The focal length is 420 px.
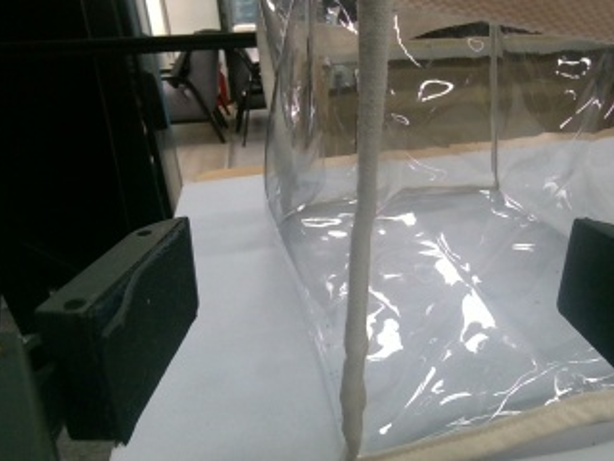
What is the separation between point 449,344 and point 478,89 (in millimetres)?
339

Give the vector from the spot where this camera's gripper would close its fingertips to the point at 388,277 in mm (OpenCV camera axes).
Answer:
(36, 28, 156)

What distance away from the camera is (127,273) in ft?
0.24

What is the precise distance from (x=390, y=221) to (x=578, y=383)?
0.18 m

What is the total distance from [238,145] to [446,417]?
264.8 cm

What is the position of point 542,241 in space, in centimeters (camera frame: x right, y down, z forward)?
(17.5, 0.8, 29.8)

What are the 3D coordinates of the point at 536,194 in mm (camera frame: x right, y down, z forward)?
(214, -33, 374)

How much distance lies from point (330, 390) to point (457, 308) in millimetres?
92

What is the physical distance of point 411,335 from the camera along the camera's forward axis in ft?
0.71

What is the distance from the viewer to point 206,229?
0.34 metres

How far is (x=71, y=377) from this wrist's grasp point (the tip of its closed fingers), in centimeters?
7.2

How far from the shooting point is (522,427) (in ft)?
0.51

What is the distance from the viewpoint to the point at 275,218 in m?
0.35

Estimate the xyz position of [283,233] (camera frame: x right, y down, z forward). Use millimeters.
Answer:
(-18, 2, 329)

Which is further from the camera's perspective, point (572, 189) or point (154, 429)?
point (572, 189)

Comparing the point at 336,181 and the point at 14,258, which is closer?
the point at 336,181

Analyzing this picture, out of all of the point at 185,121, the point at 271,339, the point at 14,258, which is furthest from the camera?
the point at 185,121

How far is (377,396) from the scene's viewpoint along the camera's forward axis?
0.605 feet

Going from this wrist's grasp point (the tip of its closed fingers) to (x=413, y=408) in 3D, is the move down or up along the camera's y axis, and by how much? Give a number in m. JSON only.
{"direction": "down", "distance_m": 0.075}

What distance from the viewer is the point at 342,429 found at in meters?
0.17

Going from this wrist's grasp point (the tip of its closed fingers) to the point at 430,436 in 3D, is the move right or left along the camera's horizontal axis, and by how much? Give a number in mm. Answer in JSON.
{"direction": "right", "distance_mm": 32}

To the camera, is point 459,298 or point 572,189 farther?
point 572,189

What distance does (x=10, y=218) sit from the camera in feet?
2.59

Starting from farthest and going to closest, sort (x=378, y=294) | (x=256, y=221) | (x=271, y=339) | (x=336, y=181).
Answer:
(x=336, y=181) → (x=256, y=221) → (x=378, y=294) → (x=271, y=339)

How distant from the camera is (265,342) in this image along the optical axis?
0.726 ft

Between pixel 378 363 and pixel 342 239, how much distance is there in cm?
13.0

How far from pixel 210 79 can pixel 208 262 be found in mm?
2823
